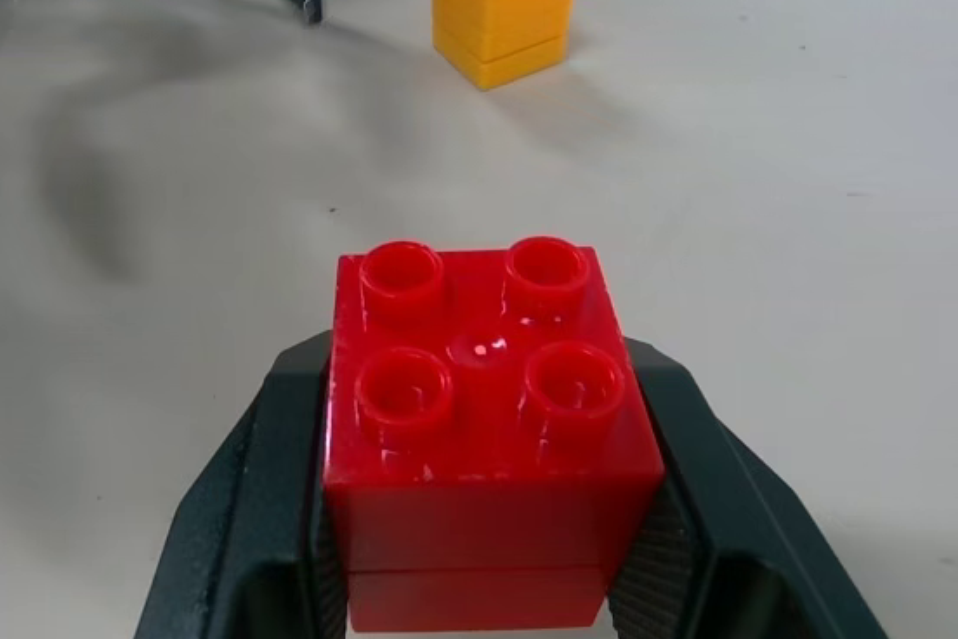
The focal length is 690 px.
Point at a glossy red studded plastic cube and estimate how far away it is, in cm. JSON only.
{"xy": [490, 436], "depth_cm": 6.4}
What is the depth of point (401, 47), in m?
0.21
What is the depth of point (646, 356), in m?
0.08
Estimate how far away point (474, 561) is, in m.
0.07
